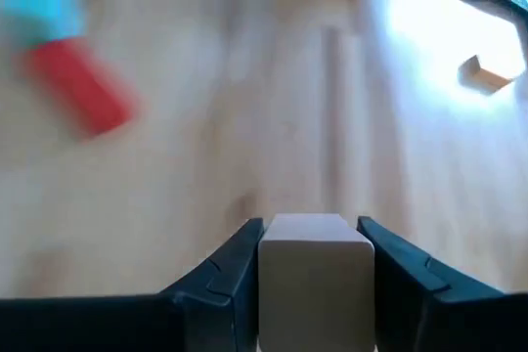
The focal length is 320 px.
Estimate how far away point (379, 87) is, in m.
0.327
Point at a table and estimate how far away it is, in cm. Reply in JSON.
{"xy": [258, 128], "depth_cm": 24.8}
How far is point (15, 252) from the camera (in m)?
0.161
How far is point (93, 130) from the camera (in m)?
0.195
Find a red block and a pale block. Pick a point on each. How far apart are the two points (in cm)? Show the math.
Red block: pixel (79, 86), depth ≈ 18.9 cm
Pale block: pixel (316, 279), depth ≈ 7.9 cm
Offset across the image ≈ 15.3 cm
Depth offset = 18.9 − 7.9 = 11.0 cm
Distance = √(offset across the image² + depth offset²) = √(15.3² + 11.0²) = 18.8 cm
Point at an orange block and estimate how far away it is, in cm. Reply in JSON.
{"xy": [487, 72], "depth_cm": 41.9}
